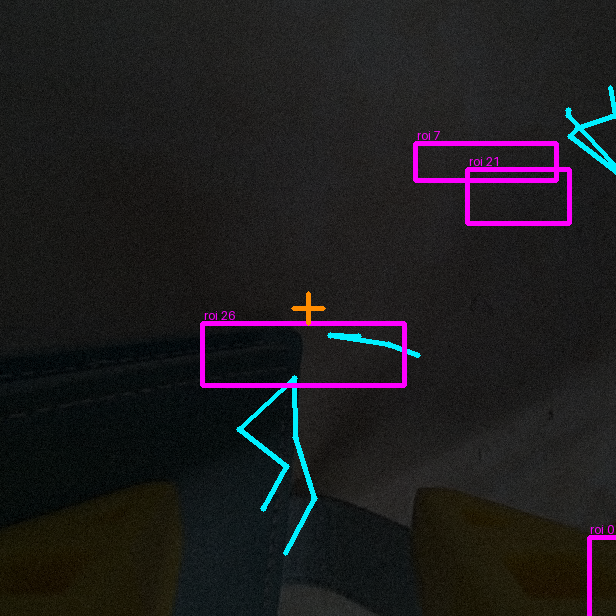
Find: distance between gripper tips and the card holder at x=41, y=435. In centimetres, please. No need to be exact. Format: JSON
{"result_cm": 4}
